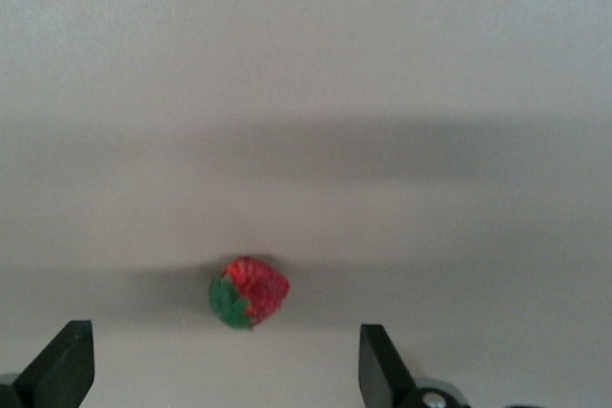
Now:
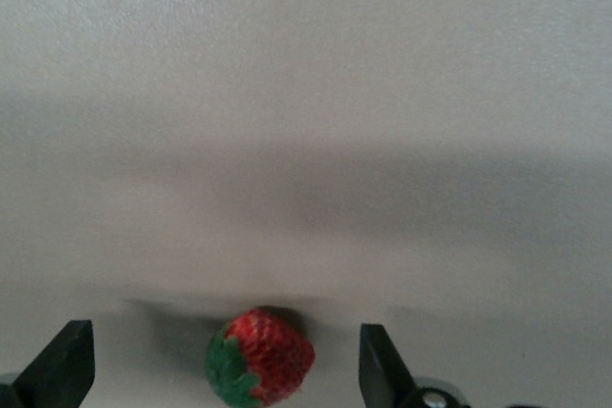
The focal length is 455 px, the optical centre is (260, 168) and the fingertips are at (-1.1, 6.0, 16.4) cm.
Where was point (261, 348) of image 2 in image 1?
[248, 281]
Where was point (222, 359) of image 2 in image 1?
[221, 292]
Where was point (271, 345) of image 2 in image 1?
[256, 278]
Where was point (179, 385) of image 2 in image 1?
[186, 317]
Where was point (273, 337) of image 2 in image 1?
[257, 272]
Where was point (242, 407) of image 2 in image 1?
[239, 325]
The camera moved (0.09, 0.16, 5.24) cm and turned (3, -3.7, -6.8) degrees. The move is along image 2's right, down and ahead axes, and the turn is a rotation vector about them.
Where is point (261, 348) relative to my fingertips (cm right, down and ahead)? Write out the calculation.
Match in image 1: (248, 281)
Lens distortion: small
Without the rotation = (248, 281) rotated by (-3, 3.7, 6.8) degrees = (262, 306)
Disparity in y = 306 − 348 = -42 px
Pixels from centre = 306 − 168 = 138 px
Depth = (focal length × move down − pixels from centre × move ahead) ÷ disparity = (455 × 0.16 − 138 × 5.24) ÷ (-42) = (72.8 − 723.12) ÷ (-42) = -650.32 ÷ (-42) = 15.5 cm
Right of the camera = (x − centre x) × depth ÷ focal length = (261 − 260) × 15.5 ÷ 455 = 0.0 cm
Down from the camera = (y − centre y) × depth ÷ focal length = (348 − 168) × 15.5 ÷ 455 = 6.1 cm
From the fingertips = (right, down, depth) − fingertips = (0.0, 6.1, 15.5) − (-1.1, 6.0, 16.4) = (1.1, 0.1, -0.9) cm
If I closed now, would that point be between the fingertips? yes
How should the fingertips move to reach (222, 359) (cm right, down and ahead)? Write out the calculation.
Match in image 1: (221, 292)
Lens distortion: small
Without the rotation = (221, 292) rotated by (-3, 3.7, 6.8) degrees = (234, 313)
Disparity in y = 313 − 359 = -46 px
Pixels from centre = 313 − 168 = 145 px
Depth = (focal length × move down − pixels from centre × move ahead) ÷ disparity = (455 × 0.16 − 145 × 5.24) ÷ (-46) = (72.8 − 759.8) ÷ (-46) = -687 ÷ (-46) = 14.9 cm
Right of the camera = (x − centre x) × depth ÷ focal length = (222 − 260) × 14.9 ÷ 455 = -1.2 cm
Down from the camera = (y − centre y) × depth ÷ focal length = (359 − 168) × 14.9 ÷ 455 = 6.3 cm
From the fingertips = (right, down, depth) − fingertips = (-1.2, 6.3, 14.9) − (-1.1, 6.0, 16.4) = (-0.1, 0.3, -1.5) cm
If I closed now, would that point be between the fingertips? yes
